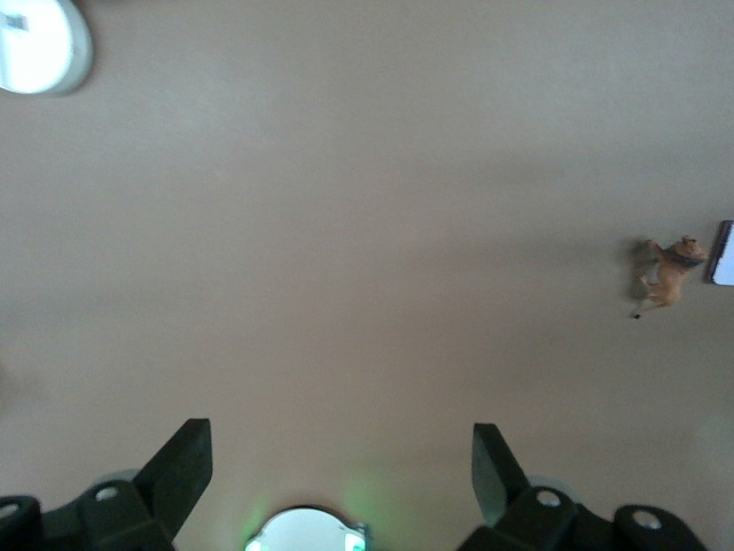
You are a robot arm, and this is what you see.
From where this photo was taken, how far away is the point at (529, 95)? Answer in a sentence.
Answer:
It's 20.6 inches away.
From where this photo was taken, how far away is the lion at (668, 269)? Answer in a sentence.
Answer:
It's 21.6 inches away.
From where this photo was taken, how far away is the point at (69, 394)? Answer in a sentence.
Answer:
It's 24.4 inches away.
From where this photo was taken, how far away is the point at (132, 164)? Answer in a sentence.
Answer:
It's 20.8 inches away.
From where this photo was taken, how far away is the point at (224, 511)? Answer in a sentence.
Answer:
It's 27.4 inches away.
